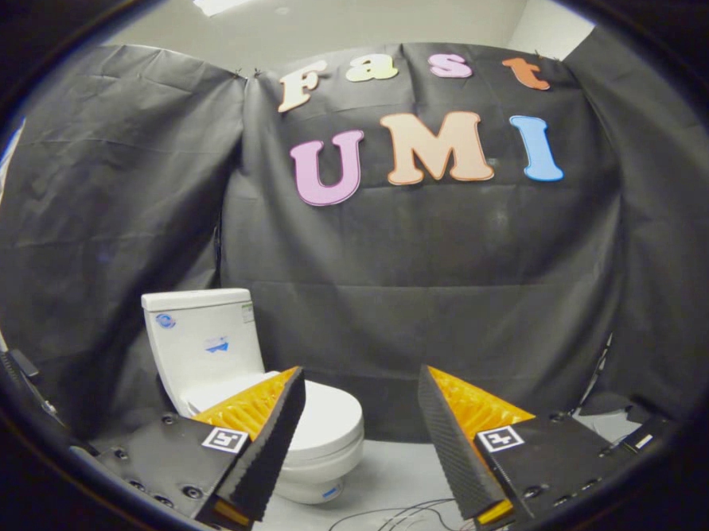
camera range to the white toilet at pixel <227, 372> (mm) ... 688
point <330, 82> depth (from camera) (mm) ... 849
distance from the white lid at pixel <329, 416> to the white toilet at pixel <227, 372> (mm) ... 412
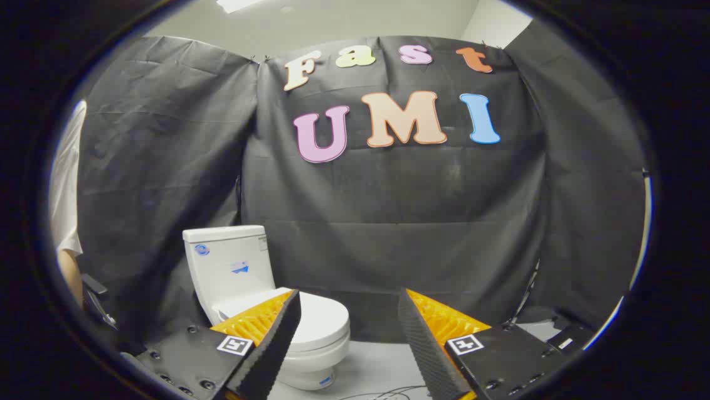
camera range to the toilet at pixel <263, 293> (mm) ... 752
point <465, 234> depth (from camera) (mm) ... 791
distance from the toilet at pixel <263, 293> to point <465, 234> (mm) ... 941
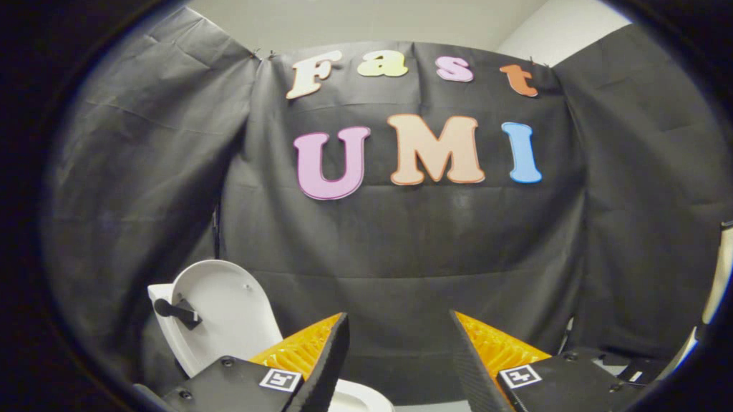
camera range to the black cloth wall at pixel <404, 259> (mm) ... 765
point <315, 96> depth (from camera) (mm) ... 909
distance from point <268, 277> to the black cloth wall at pixel <404, 259> (mm) ... 518
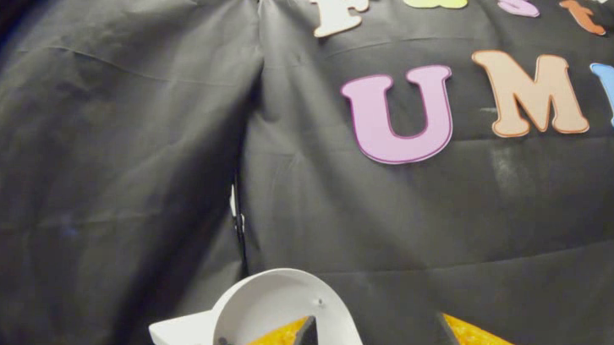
camera range to point <178, 119> (mm) ... 655
point <491, 282> depth (from camera) (mm) ... 524
distance from point <558, 56> to point <171, 94> (mm) ... 1143
